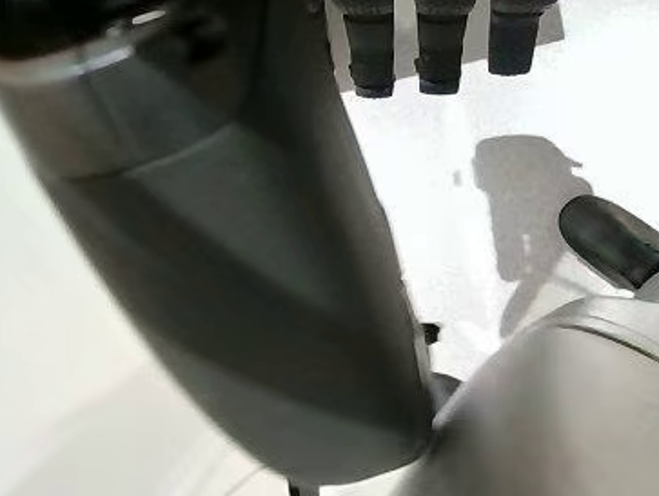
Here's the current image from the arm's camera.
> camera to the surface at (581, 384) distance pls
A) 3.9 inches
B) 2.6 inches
A
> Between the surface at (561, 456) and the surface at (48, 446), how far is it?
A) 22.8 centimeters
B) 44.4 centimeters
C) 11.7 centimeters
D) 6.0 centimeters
B
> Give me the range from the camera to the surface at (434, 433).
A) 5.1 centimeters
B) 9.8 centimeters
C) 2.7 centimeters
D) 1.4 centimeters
B
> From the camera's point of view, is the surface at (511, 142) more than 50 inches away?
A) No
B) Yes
A
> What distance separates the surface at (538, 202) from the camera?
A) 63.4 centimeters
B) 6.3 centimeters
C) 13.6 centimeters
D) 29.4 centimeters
A
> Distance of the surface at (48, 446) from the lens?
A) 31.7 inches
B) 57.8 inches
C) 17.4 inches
C
